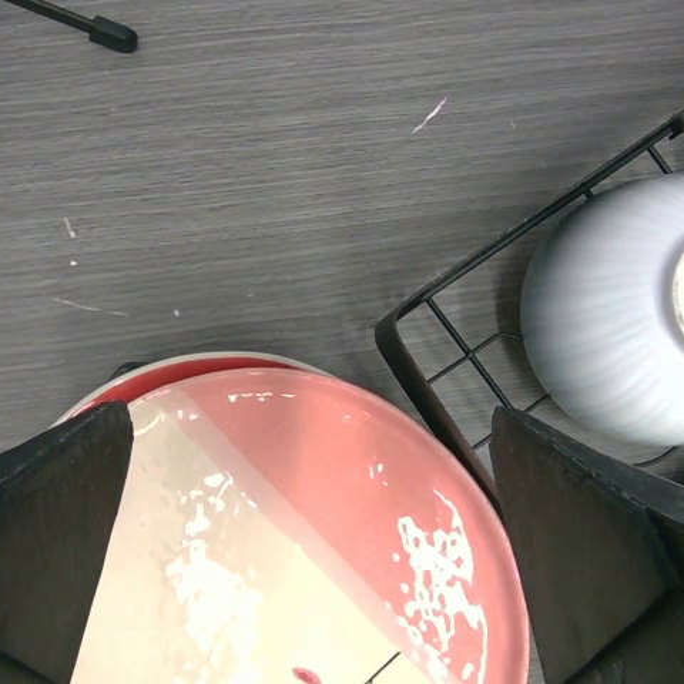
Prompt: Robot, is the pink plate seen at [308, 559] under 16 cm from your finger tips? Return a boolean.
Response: true

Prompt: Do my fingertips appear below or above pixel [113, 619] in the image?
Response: above

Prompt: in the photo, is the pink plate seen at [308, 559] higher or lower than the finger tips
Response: lower

